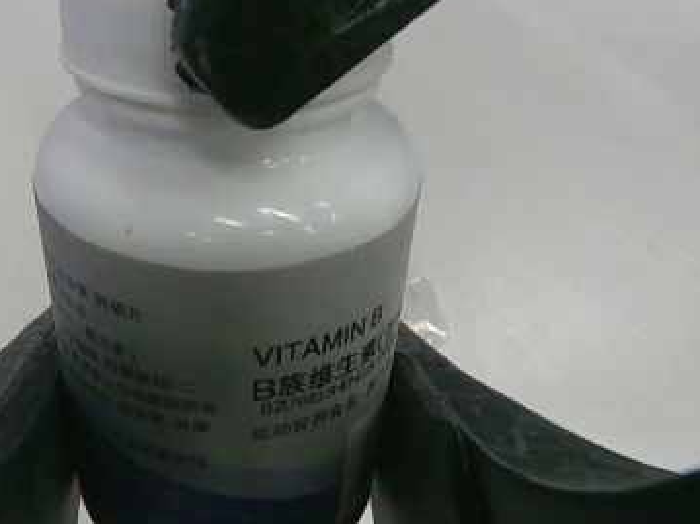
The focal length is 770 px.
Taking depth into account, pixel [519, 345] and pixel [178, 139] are 38.1 cm apart.
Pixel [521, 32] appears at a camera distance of 51.7 cm.
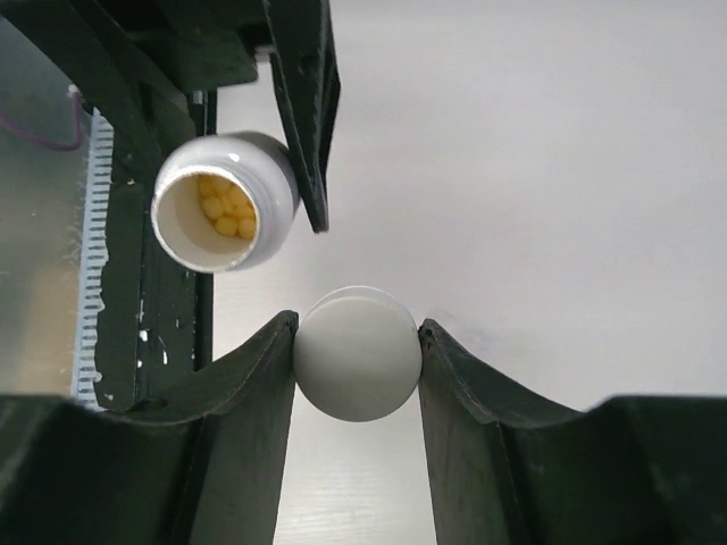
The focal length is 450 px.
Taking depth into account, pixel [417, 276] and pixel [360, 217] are 9.3 cm apart.
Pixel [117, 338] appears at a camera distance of 46.9 cm.
